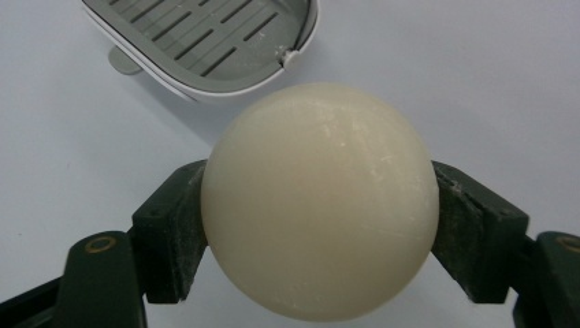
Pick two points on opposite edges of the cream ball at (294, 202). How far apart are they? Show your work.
Actual span ≈ 6.4 cm
Opposite edges: (201, 202), (438, 202)
Span in the image = 438 - 201 = 237 px
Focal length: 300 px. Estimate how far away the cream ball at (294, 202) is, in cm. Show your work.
Depth = focal length * actual span / span in the image = 300 * 6.4 / 237 = 8.1 cm
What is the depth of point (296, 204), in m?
0.076
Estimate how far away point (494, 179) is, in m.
0.160
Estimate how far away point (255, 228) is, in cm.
7.8
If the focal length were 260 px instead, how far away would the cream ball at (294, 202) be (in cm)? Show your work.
Depth = focal length * actual span / span in the image = 260 * 6.4 / 237 = 7.0 cm
